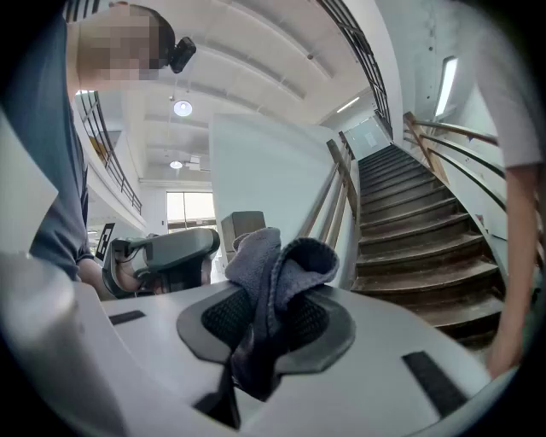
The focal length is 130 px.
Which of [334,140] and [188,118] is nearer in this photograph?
[334,140]

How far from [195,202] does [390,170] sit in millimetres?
6958

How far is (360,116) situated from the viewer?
4067 mm

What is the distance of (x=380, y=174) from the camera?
6.354ft

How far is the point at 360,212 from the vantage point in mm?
1599

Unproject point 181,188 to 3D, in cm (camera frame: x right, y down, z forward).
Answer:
(-430.6, -130.5, 526.6)

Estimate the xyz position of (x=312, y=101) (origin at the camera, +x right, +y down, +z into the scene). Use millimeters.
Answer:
(1505, -4347, 3816)

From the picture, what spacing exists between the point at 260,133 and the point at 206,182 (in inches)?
228.85

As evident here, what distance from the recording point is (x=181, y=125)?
10.895ft

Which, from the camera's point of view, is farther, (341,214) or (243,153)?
(341,214)

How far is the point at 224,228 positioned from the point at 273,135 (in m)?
0.973

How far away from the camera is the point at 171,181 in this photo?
4813mm

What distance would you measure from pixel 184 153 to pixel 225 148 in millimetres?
5403

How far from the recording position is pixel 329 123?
4494 mm

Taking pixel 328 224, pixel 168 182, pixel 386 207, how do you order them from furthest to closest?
pixel 168 182 > pixel 386 207 > pixel 328 224

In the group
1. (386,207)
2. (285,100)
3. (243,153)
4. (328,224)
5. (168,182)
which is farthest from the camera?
(168,182)

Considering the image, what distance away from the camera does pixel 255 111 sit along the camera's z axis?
375.7 centimetres

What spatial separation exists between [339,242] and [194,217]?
596.5 cm

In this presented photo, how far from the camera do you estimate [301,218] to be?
0.976 m

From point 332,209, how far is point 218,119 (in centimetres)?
123.5

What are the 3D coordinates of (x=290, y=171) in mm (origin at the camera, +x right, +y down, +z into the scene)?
(151, -386, 1071)

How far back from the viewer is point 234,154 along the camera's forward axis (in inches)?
29.26

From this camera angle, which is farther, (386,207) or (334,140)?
(334,140)
